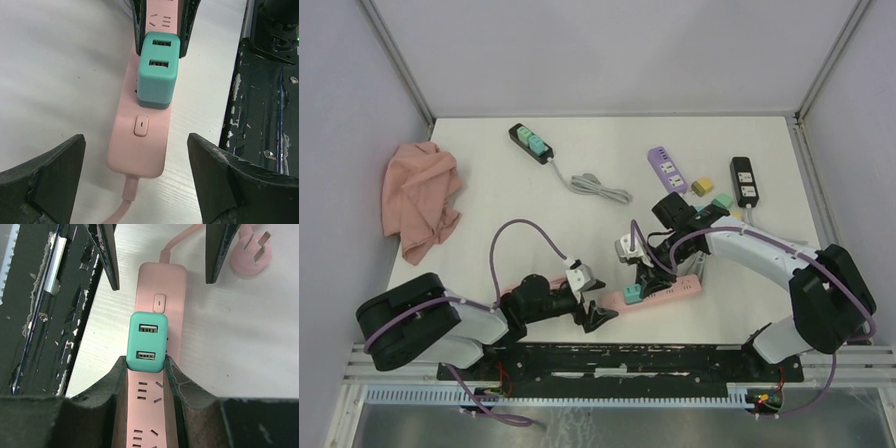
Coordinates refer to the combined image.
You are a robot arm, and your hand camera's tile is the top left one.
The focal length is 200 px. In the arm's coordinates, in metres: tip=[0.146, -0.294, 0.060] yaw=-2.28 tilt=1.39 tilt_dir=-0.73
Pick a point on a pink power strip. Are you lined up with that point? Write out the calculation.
Pink power strip: at (139, 149)
Spot straight below the gripper: (136, 138)
Gap right in the picture ≈ 0.003 m
Gap up in the picture ≈ -0.008 m
Picture right, in the arm's axes = (cos(yaw), sin(yaw)) = (cos(-2.28), sin(-2.28)) = (-0.651, -0.759)
Picture up, in the arm's axes = (-sin(yaw), cos(yaw)) = (0.759, -0.651)
Move = gap right · picture right + gap up · picture up = 0.003 · (-0.651, -0.759) + (-0.008) · (0.759, -0.651) = (-0.008, 0.003) m
Target = tip + move = (0.146, -0.294) + (-0.008, 0.003) = (0.138, -0.291) m
Distance to move = √((-0.008)² + 0.003²) = 0.009 m
Lined up (within 0.02 m)? 0.009 < 0.02, so yes
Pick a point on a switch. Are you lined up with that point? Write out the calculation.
Switch: at (141, 126)
Spot straight below the gripper: (136, 138)
Gap right in the picture ≈ 0.004 m
Gap up in the picture ≈ 0.009 m
Picture right, in the arm's axes = (cos(yaw), sin(yaw)) = (cos(-2.28), sin(-2.28)) = (-0.651, -0.759)
Picture up, in the arm's axes = (-sin(yaw), cos(yaw)) = (0.759, -0.651)
Move = gap right · picture right + gap up · picture up = 0.004 · (-0.651, -0.759) + 0.009 · (0.759, -0.651) = (0.004, -0.009) m
Target = tip + move = (0.146, -0.294) + (0.004, -0.009) = (0.150, -0.303) m
Distance to move = √(0.004² + (-0.009)²) = 0.010 m
Lined up (within 0.02 m)? 0.010 < 0.02, so yes
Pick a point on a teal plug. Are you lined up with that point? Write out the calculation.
Teal plug: at (156, 70)
Spot straight below the gripper: (136, 138)
Gap right in the picture ≈ 0.009 m
Gap up in the picture ≈ 0.031 m
Picture right, in the arm's axes = (cos(yaw), sin(yaw)) = (cos(-2.28), sin(-2.28)) = (-0.651, -0.759)
Picture up, in the arm's axes = (-sin(yaw), cos(yaw)) = (0.759, -0.651)
Move = gap right · picture right + gap up · picture up = 0.009 · (-0.651, -0.759) + 0.031 · (0.759, -0.651) = (0.018, -0.027) m
Target = tip + move = (0.146, -0.294) + (0.018, -0.027) = (0.164, -0.321) m
Distance to move = √(0.018² + (-0.027)²) = 0.032 m
Lined up (within 0.02 m)? 0.032 ≥ 0.02, so no
